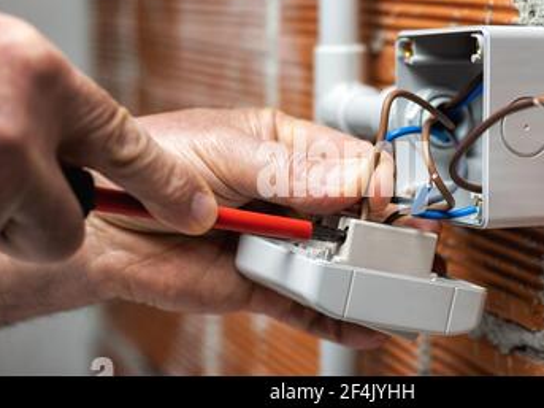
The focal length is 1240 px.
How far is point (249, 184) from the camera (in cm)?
50.0
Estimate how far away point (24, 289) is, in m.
0.56
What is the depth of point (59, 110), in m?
0.38
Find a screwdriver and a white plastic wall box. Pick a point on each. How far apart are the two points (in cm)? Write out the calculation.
Screwdriver: at (222, 218), depth ≈ 43.8 cm
White plastic wall box: at (367, 280), depth ≈ 44.6 cm
Difference in the image plane ≈ 5.6 cm
Depth difference = 44.6 − 43.8 = 0.8 cm
Distance = √(difference in the image plane² + depth difference²) = √(5.6² + 0.8²) = 5.7 cm
